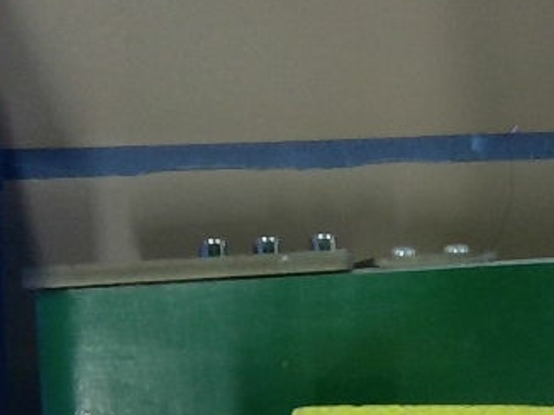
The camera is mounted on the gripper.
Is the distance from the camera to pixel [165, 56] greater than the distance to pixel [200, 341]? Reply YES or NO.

YES

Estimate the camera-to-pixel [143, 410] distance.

around 19.1 cm

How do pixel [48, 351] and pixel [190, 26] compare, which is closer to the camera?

pixel [48, 351]

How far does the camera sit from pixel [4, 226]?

around 26.3 cm

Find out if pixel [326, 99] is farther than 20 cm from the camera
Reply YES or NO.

YES

